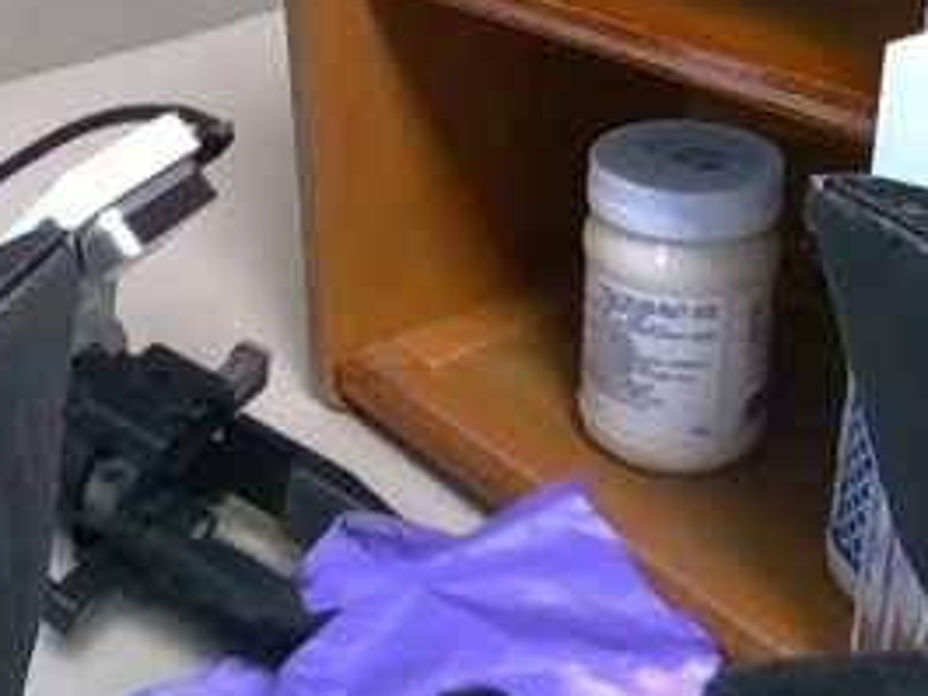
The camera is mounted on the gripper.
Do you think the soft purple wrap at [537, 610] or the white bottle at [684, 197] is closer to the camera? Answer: The closer one is the soft purple wrap.
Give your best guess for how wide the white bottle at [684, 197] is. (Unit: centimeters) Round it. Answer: Best guess: 5 centimeters.
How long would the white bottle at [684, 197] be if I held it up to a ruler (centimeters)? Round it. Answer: That's around 11 centimeters.
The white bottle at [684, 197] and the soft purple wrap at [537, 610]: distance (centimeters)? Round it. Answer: 15 centimeters
